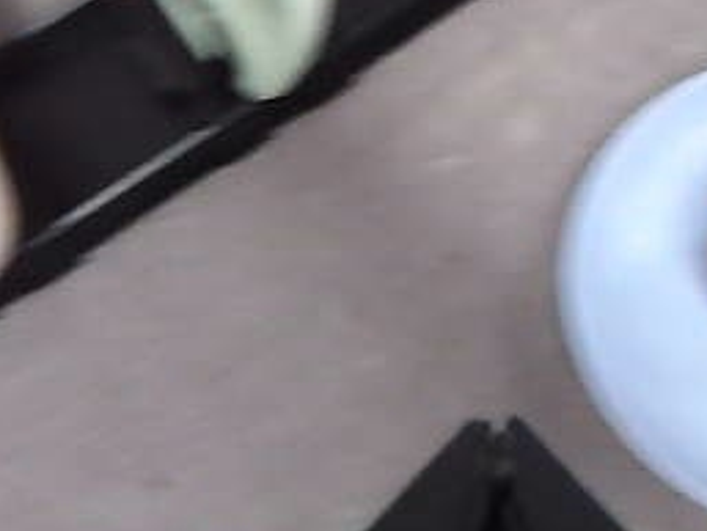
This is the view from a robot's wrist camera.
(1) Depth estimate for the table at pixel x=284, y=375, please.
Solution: 504 mm.
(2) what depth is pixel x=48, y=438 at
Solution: 517 mm.
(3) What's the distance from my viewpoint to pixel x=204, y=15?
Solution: 560 mm.
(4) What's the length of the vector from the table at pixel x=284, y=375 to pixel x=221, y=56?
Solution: 145 mm.
